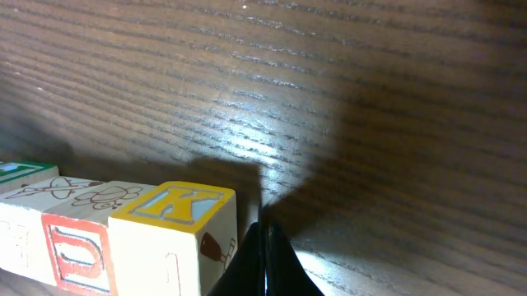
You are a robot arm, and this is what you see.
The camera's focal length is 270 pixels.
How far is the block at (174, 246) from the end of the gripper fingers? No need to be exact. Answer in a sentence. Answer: I'd put it at 33 mm.
